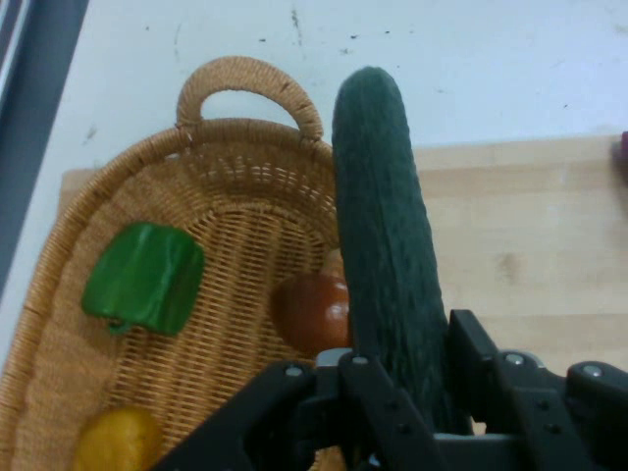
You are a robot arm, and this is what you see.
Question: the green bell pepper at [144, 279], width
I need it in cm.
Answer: Approx. 7.7 cm

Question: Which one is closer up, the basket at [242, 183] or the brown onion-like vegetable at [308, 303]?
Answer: The brown onion-like vegetable

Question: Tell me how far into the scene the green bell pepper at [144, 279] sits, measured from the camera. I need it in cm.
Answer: Approx. 43.2 cm

